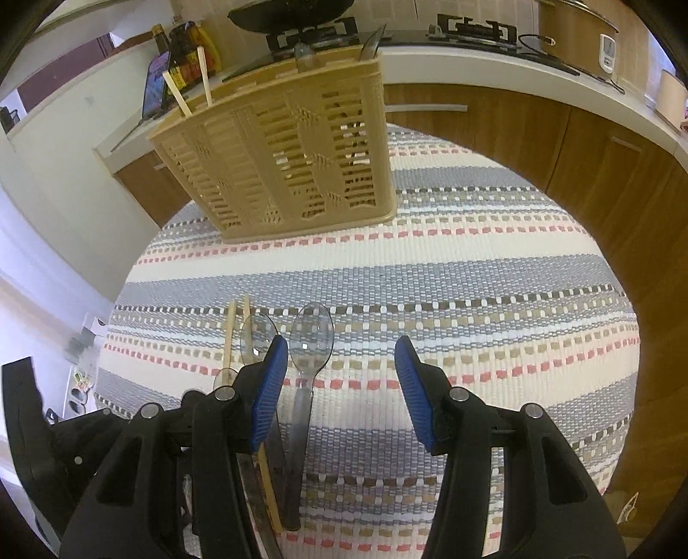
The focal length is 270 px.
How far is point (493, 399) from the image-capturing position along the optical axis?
14.2 centimetres

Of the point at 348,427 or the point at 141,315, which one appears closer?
the point at 348,427

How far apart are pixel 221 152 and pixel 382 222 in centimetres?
14.9

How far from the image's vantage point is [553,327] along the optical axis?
0.154 m

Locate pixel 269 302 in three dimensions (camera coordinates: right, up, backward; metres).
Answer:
(-0.061, -0.019, -0.215)

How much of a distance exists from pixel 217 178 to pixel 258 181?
35 mm

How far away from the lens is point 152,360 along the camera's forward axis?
20.9 centimetres

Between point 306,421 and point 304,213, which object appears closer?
point 306,421

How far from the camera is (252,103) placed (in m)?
0.131

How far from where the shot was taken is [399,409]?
155 millimetres

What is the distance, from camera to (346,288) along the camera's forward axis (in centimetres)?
20.7

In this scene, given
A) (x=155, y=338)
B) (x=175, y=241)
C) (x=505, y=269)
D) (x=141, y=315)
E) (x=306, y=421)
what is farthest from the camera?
(x=175, y=241)

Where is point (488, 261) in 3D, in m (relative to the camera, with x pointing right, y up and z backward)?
(0.120, 0.015, -0.193)

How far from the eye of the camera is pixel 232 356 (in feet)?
0.641

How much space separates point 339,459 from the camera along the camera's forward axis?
0.144 m

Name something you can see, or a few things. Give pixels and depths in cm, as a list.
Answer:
- basket (293, 164): 17.7 cm

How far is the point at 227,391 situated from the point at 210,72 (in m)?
0.937

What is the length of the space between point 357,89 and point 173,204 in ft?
1.949
